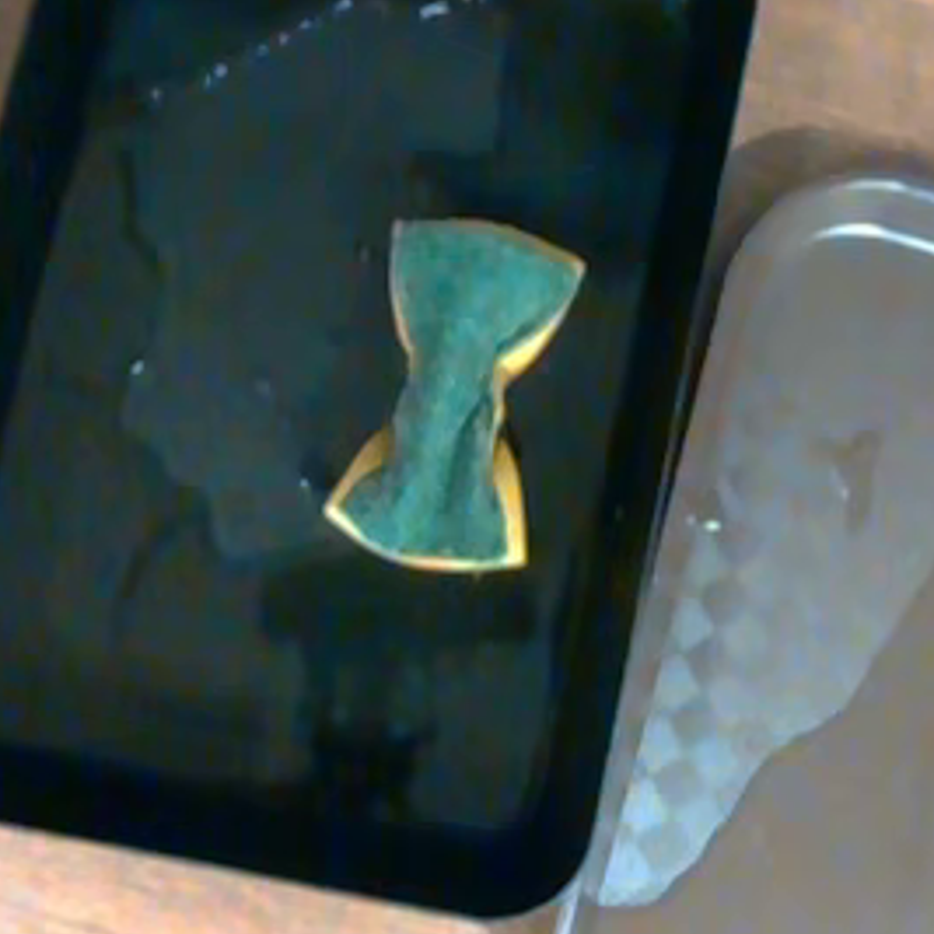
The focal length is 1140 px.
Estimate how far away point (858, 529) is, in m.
0.337
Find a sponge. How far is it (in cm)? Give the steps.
Position in the image: (428, 501)
Edges: (418, 564), (489, 225)
Apparent size = sqrt((489 - 418)^2 + (564 - 225)^2) = 346 px
Actual size: about 9.2 cm
Distance = focal length * actual size / apparent size = 1140 * 9.2 / 346 = 30.3 cm
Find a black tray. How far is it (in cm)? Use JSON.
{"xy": [372, 29], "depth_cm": 34.4}
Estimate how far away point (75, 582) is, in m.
0.318
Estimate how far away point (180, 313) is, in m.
0.329
